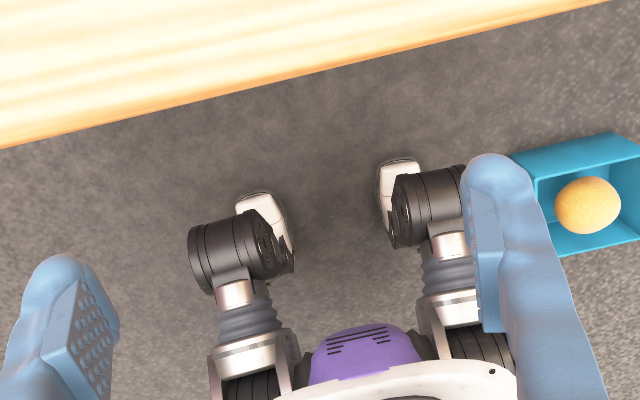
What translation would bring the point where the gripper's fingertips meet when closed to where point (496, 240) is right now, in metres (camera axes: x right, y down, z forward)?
(0.047, -0.005, -0.038)

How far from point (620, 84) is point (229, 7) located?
1.077 meters

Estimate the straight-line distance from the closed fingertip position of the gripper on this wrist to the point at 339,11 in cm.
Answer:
18.3

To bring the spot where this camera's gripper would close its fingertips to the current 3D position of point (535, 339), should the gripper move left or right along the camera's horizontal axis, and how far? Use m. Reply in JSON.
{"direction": "right", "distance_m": 0.045}

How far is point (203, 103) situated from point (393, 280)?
2.146 feet

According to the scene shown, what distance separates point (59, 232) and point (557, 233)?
1.190 m

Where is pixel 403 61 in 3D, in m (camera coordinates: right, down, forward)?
(0.175, -0.291, 0.999)

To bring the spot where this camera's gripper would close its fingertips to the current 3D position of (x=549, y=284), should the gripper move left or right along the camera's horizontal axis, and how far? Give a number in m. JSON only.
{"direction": "right", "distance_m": 0.052}

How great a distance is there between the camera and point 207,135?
1.041 metres

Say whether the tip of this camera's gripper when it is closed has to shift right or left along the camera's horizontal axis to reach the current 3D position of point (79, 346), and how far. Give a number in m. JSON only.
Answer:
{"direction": "left", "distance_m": 0.042}

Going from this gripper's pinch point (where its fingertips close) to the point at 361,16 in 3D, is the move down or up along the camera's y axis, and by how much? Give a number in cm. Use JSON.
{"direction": "up", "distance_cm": 11.8}

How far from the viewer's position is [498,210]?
0.348ft

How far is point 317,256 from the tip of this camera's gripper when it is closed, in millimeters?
1076

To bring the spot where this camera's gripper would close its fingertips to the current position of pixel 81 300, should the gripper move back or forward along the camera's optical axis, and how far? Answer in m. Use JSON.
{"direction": "back", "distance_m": 0.019}

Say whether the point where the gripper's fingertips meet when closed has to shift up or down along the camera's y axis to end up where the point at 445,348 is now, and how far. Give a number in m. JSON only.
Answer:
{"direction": "down", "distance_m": 0.198}

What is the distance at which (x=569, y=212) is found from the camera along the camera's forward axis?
3.335ft

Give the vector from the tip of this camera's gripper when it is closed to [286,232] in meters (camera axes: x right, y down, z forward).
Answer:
(-0.067, 0.063, 0.973)

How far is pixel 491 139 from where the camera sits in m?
1.093

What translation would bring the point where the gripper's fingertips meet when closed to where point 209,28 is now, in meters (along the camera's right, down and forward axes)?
(-0.052, -0.110, 0.135)

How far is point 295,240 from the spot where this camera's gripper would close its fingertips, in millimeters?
1047
